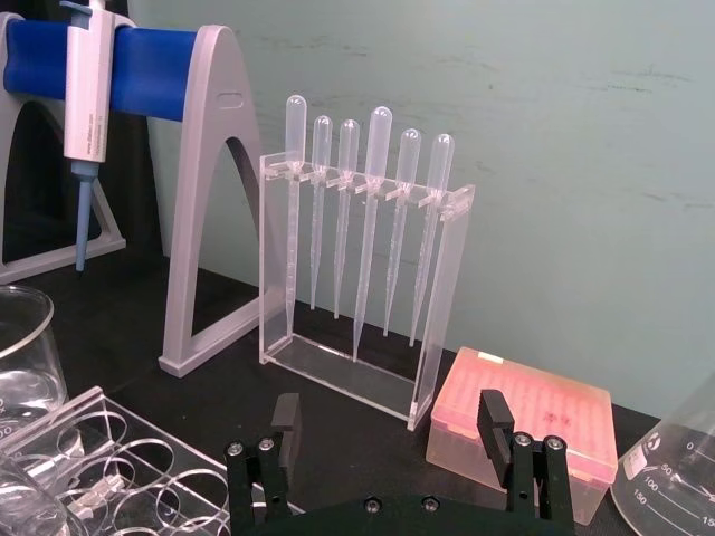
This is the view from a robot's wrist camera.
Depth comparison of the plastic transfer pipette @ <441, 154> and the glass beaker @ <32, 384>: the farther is the plastic transfer pipette.
